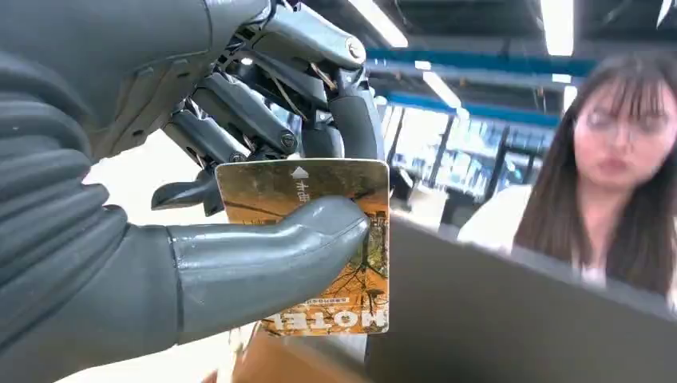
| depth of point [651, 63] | 21 inches |
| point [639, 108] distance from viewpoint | 21 inches |
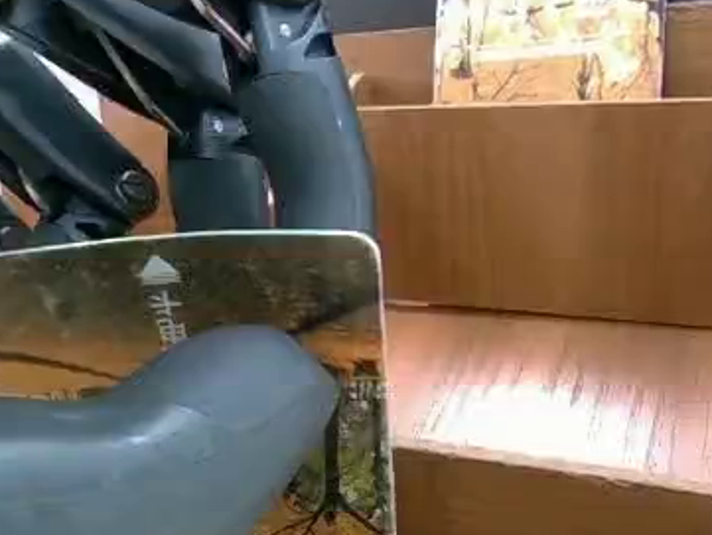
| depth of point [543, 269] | 9 inches |
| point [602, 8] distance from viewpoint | 9 inches |
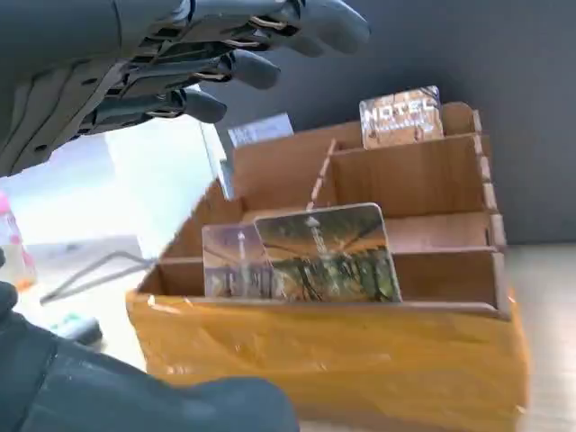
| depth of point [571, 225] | 12 inches |
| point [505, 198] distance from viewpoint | 13 inches |
